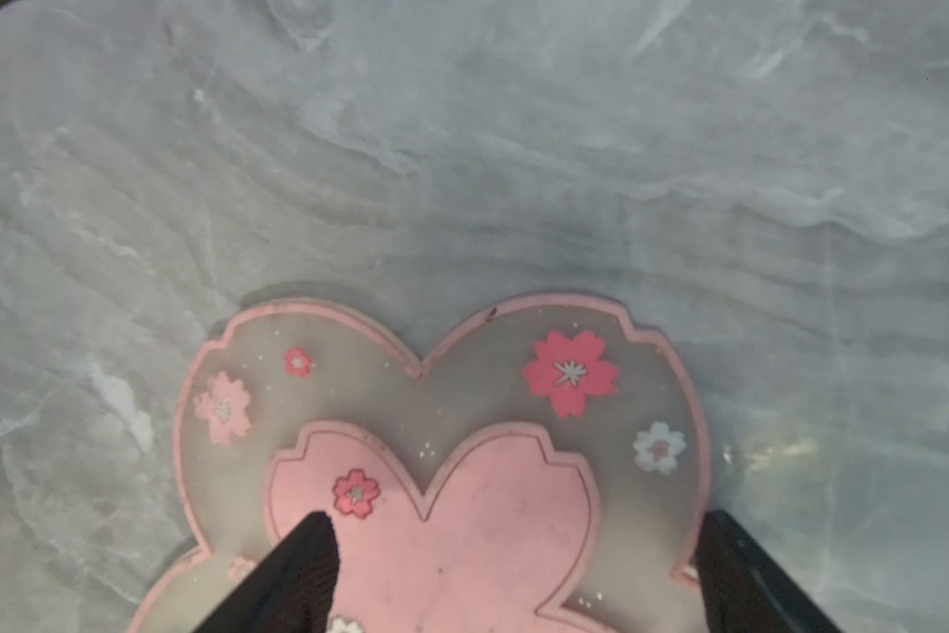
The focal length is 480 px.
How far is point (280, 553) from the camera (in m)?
0.080
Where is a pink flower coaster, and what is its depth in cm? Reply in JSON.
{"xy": [514, 585], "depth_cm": 10.4}
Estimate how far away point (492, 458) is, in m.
0.105
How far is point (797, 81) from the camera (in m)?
0.095
